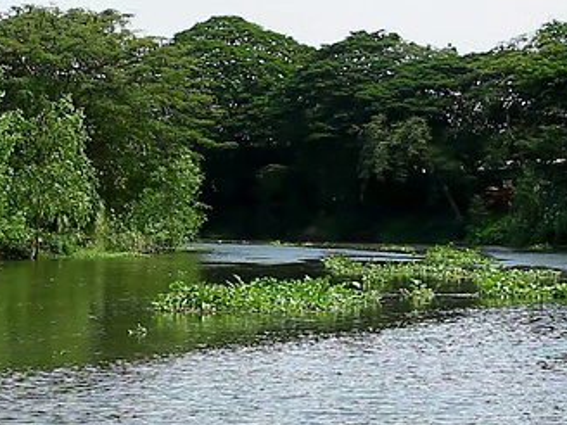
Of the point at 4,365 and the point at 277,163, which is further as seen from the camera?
the point at 277,163

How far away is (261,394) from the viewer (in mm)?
11148

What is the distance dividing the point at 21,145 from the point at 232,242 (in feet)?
95.7

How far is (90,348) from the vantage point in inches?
581

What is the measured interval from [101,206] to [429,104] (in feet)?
81.3

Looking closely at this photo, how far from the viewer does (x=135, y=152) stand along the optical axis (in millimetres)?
48568

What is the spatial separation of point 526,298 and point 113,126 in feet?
89.9

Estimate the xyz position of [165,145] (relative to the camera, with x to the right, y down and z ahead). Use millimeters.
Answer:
(-4854, -2738, 49403)

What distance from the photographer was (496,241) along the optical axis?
60.0 m

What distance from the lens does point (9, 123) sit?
1370 inches

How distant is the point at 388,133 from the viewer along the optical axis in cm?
6342

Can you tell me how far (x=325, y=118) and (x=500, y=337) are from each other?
5335 cm

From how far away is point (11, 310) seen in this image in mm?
19809

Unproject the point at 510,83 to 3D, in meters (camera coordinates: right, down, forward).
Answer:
(11.25, -6.39, 58.41)

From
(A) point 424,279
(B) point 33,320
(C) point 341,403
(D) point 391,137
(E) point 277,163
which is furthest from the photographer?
(E) point 277,163

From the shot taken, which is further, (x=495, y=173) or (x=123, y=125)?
(x=495, y=173)

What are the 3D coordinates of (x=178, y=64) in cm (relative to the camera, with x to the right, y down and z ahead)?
(-435, -618, 5015)

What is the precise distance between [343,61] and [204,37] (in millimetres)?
13536

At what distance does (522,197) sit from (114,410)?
162ft

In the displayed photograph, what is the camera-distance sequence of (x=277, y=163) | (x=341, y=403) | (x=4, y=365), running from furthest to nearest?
(x=277, y=163) → (x=4, y=365) → (x=341, y=403)

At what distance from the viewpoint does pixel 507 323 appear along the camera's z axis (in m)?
17.8

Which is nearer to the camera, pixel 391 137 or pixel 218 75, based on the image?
pixel 391 137

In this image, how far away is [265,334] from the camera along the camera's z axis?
1630 cm
